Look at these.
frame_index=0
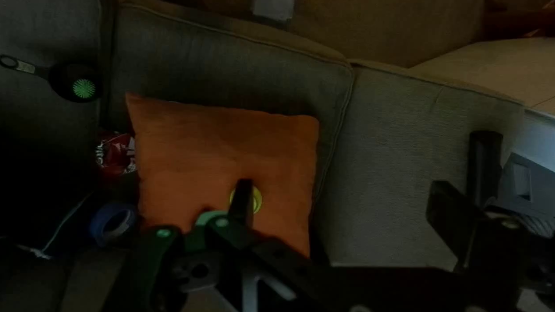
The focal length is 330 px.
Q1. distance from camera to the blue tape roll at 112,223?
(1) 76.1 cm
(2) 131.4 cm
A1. (1)

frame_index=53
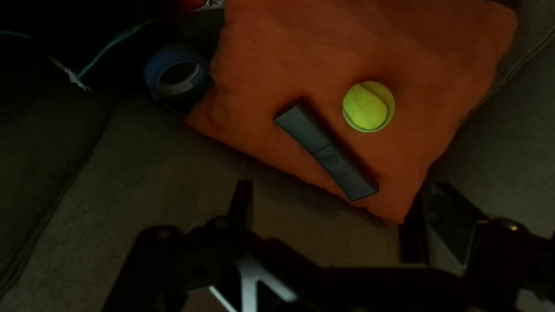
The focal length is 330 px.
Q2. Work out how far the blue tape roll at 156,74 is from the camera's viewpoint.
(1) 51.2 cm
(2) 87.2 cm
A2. (1)

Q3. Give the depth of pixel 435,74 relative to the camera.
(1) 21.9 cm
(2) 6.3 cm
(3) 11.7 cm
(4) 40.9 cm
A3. (4)

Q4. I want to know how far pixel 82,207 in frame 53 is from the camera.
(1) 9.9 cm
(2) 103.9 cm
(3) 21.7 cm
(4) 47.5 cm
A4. (4)

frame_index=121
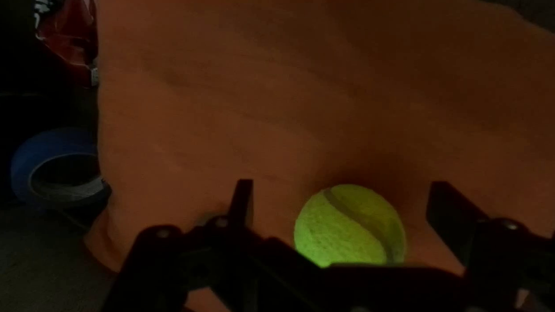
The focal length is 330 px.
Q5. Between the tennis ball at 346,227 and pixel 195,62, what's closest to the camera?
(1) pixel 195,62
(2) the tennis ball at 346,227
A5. (2)

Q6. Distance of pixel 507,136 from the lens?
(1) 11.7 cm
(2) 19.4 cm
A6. (2)

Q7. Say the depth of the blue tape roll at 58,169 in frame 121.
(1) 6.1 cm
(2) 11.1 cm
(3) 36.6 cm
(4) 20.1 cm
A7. (3)

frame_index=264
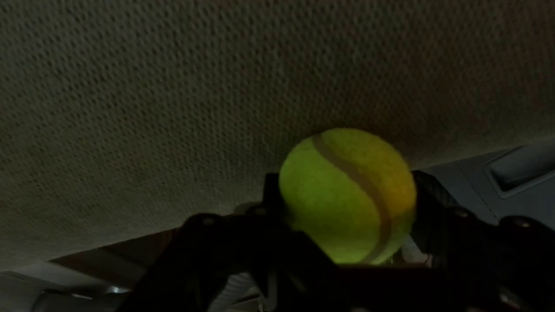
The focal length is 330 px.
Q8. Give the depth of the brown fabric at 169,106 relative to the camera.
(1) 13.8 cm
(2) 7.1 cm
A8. (1)

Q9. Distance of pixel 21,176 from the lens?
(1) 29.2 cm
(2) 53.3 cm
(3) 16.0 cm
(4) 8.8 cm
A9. (3)

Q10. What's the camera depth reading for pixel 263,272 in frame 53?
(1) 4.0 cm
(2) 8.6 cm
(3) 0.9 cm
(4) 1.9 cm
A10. (2)

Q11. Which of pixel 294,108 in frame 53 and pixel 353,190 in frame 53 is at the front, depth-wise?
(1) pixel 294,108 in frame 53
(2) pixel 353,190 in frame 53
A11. (1)

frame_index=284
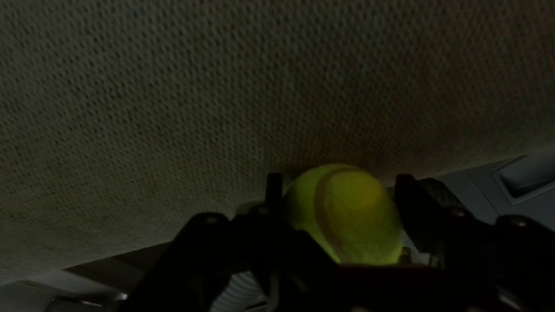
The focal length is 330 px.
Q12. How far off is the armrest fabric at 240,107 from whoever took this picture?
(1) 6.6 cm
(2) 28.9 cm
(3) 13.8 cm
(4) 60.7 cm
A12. (3)

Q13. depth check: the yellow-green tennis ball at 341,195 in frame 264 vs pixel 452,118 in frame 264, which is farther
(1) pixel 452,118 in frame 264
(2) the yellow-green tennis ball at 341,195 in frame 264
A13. (1)

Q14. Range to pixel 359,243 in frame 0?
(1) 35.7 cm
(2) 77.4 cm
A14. (2)

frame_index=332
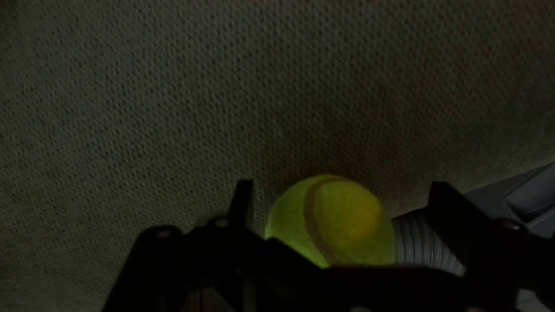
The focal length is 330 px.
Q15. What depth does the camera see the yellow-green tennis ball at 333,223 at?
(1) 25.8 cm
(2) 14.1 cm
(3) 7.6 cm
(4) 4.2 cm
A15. (2)

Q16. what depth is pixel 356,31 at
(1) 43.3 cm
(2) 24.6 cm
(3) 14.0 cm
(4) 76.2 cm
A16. (3)

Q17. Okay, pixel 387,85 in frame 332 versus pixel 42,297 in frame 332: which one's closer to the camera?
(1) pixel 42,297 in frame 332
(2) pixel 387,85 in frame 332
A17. (2)

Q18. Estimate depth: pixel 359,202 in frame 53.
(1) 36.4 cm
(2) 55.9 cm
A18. (2)

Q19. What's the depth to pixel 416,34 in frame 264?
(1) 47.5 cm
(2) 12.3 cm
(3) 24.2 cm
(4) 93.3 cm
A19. (2)

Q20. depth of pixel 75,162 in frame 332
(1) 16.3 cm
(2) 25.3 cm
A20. (1)

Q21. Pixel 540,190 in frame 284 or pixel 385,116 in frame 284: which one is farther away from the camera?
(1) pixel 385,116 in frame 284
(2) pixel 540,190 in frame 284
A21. (2)

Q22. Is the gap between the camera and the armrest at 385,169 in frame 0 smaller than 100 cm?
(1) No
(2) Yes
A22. (2)

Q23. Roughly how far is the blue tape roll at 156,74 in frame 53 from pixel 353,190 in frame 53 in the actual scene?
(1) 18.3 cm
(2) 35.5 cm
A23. (2)

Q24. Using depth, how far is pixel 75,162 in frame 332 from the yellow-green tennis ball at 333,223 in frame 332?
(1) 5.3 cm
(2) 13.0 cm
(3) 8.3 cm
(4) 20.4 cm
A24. (2)

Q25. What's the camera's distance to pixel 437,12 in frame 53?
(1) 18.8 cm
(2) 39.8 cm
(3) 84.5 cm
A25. (2)

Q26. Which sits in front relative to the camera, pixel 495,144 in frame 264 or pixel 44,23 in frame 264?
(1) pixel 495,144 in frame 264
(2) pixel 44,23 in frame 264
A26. (2)

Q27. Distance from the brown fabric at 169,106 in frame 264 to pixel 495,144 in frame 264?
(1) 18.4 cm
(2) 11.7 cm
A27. (1)

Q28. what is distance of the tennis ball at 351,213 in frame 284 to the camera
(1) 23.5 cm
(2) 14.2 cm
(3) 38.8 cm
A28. (2)

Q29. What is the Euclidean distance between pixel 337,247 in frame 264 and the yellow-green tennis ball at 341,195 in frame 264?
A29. 2.2 cm

